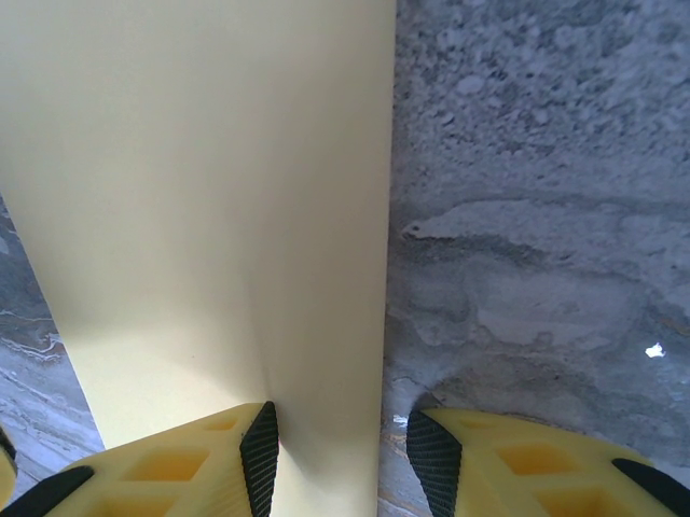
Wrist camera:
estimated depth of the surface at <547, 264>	0.07 m
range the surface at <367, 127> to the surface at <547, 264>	0.04 m
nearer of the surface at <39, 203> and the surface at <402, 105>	the surface at <402, 105>
